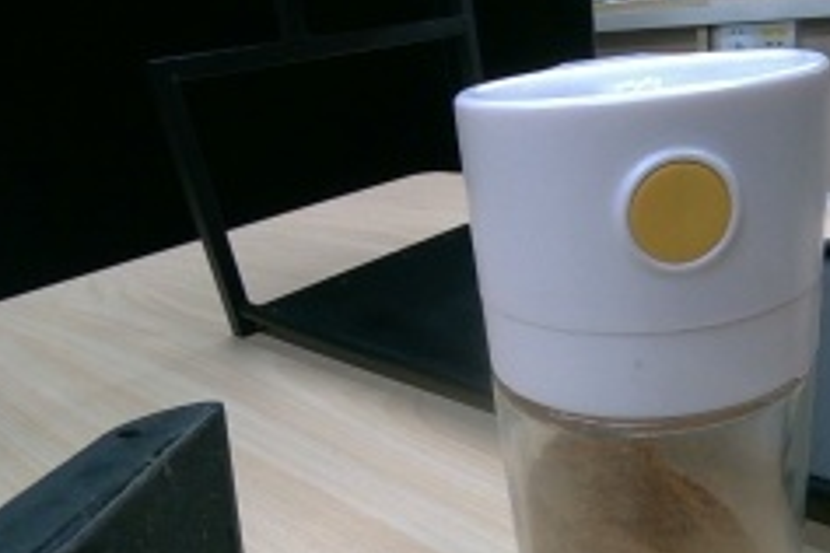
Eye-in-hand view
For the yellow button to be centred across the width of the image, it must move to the left.
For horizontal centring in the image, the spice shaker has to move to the left.
